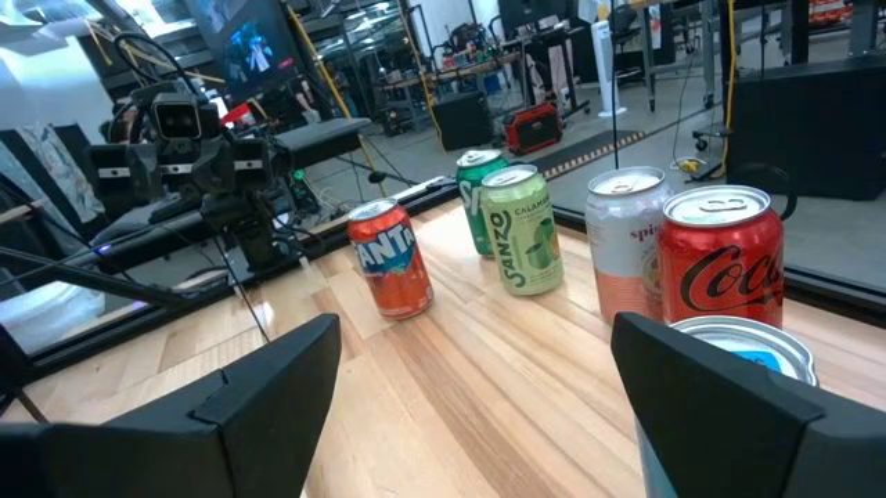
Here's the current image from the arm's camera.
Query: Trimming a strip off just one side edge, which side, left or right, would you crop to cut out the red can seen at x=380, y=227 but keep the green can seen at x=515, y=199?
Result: left
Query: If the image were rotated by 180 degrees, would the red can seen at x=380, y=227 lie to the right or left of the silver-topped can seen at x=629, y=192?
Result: right
